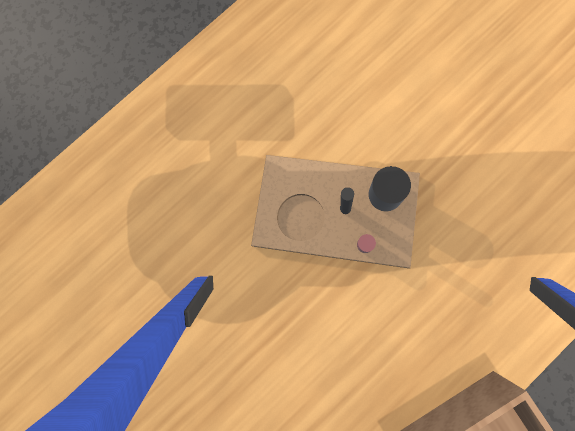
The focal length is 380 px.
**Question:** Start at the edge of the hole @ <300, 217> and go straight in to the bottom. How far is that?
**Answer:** Approximately 0.2 inches.

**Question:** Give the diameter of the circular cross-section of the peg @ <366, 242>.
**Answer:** Approximately 0.5 inches.

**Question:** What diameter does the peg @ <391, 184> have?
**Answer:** Approximately 1.0 inches.

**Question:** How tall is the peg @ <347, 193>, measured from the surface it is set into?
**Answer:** Approximately 2.0 inches.

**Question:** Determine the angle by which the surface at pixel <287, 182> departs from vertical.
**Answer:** Approximately 90 deg.

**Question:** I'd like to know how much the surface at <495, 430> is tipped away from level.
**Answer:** Approximately 0 deg.

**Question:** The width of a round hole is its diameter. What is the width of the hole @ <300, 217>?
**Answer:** Approximately 1.3 inches.

